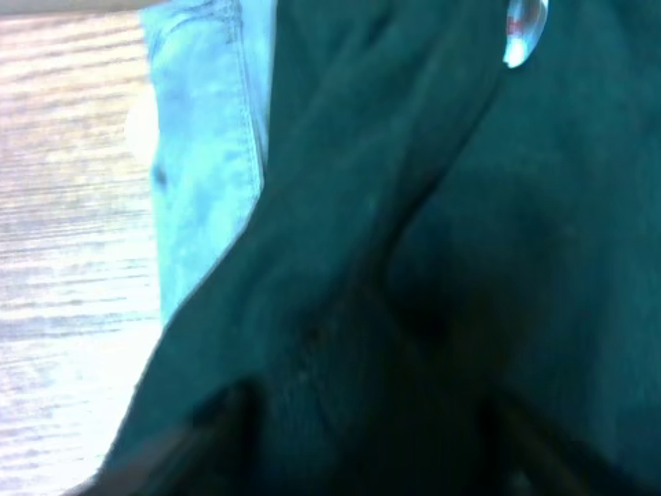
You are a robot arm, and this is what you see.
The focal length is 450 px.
the spot at <143, 307> depth value (centimetres) = 22
nearest pick (the spot at <534, 455>, the spot at <150, 301>) = spot at <534, 455>
depth of the spot at <212, 214> (centimetres) = 14
the spot at <204, 131> distance from the spot at <150, 301> (centimetres) = 11
depth at the spot at <204, 126> (centimetres) = 14
